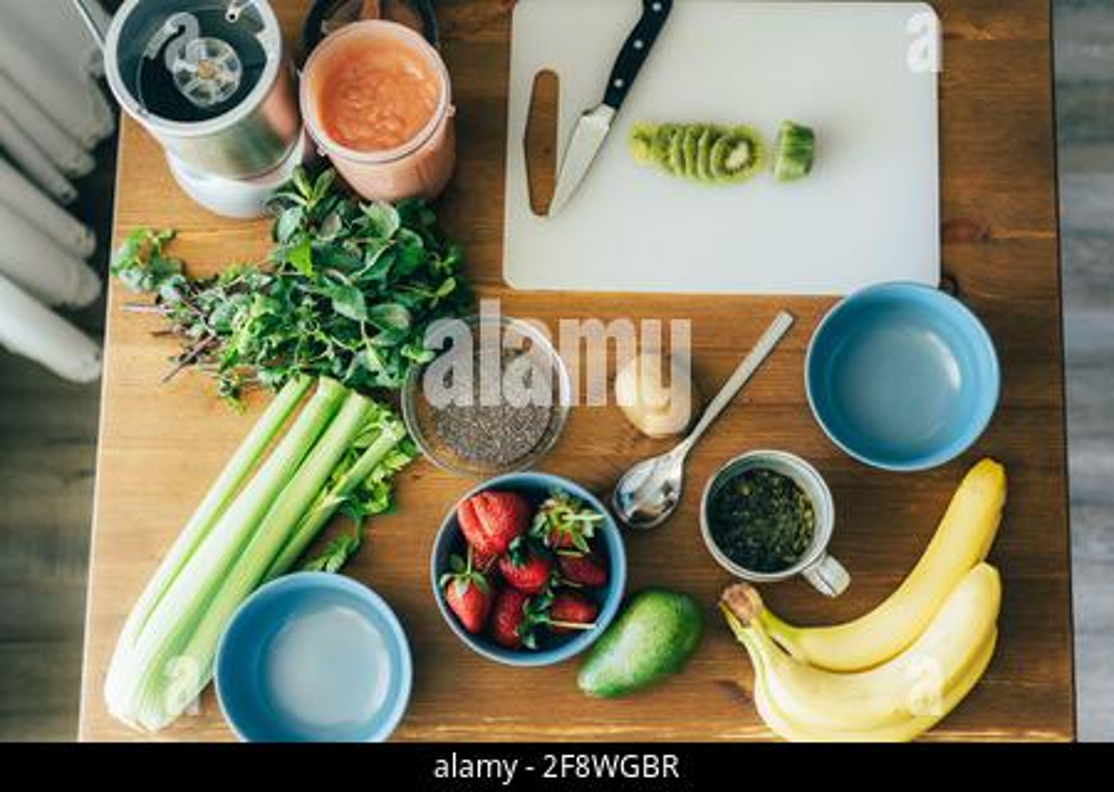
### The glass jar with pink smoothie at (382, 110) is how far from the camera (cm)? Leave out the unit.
132.8

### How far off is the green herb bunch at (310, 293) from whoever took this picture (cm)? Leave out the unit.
132.7

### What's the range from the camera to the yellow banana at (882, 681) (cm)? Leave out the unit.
134.4

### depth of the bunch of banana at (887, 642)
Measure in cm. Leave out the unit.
136.5

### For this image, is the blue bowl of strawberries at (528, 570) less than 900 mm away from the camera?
no

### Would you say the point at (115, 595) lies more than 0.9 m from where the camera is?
yes

